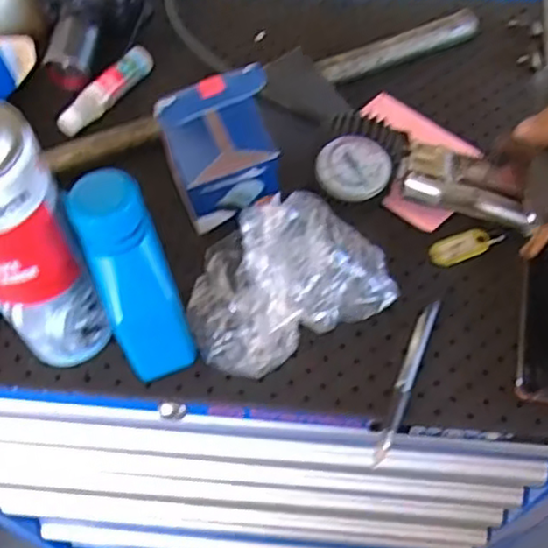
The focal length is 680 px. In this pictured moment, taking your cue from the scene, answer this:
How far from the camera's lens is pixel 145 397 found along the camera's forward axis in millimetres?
491

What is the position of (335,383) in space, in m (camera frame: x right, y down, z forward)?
(0.043, 0.077, 0.478)

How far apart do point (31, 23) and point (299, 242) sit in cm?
38.9

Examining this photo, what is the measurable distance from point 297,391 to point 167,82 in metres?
0.323

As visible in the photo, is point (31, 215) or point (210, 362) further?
point (210, 362)

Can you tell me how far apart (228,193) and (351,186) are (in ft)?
0.342

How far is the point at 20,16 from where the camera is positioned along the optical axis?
2.125 feet

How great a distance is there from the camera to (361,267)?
1.624 feet

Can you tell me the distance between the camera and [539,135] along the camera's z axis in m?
0.431

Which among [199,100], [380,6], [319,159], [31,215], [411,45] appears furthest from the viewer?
[380,6]

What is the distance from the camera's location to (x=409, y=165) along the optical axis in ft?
1.743

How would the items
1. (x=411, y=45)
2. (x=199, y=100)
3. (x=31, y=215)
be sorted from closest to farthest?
(x=31, y=215) < (x=199, y=100) < (x=411, y=45)

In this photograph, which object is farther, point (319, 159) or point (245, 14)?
point (245, 14)

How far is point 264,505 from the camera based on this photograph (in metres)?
0.757

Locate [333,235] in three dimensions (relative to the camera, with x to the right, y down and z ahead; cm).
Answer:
(4.2, -2.8, 49.0)

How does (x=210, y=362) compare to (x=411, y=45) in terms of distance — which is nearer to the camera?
(x=210, y=362)

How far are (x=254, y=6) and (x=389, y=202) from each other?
0.906ft

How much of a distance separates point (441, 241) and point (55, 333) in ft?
0.958

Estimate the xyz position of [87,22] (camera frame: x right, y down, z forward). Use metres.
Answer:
(-0.169, -0.228, 0.627)

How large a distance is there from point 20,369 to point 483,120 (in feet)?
1.447

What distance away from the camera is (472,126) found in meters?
0.612

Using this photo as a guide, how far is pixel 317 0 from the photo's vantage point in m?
0.696

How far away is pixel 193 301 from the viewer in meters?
0.514
